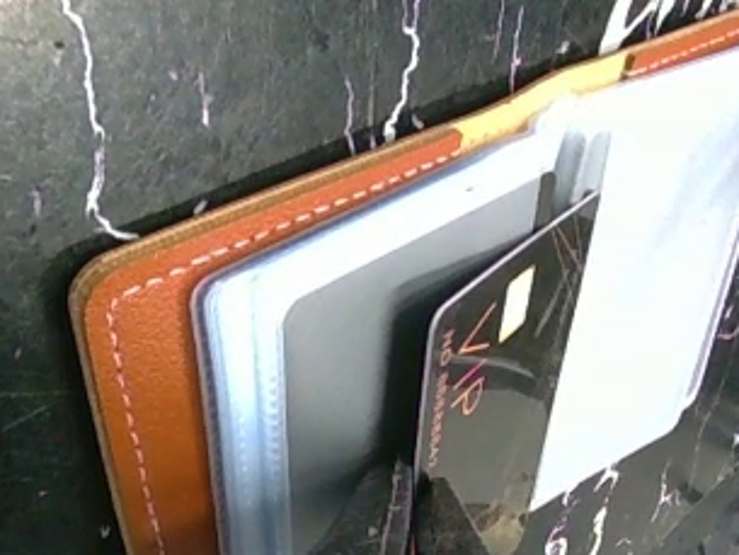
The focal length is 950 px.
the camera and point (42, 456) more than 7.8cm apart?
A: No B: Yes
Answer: B
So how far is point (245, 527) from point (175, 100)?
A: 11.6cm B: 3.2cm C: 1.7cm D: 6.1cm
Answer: D
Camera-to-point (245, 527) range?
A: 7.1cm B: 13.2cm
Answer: B
